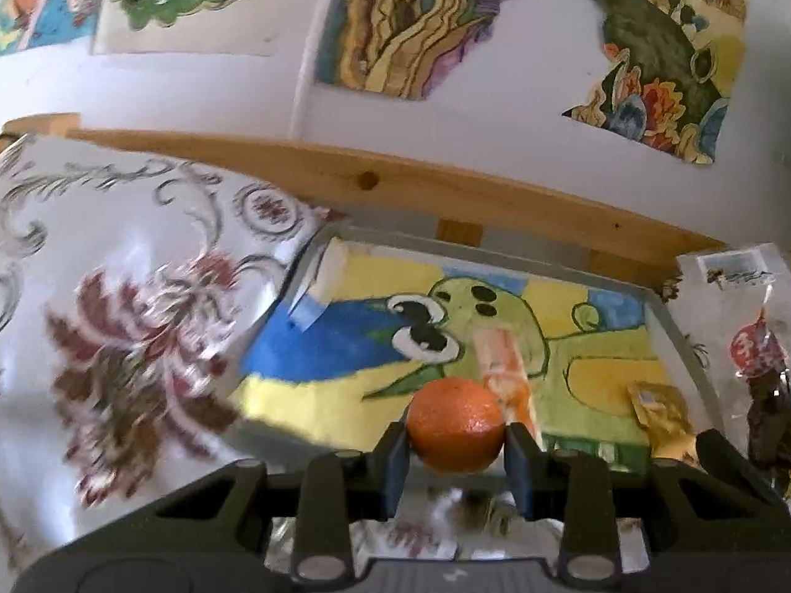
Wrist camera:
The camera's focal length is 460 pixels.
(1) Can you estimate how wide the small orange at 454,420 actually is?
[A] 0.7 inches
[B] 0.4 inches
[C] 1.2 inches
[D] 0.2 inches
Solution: C
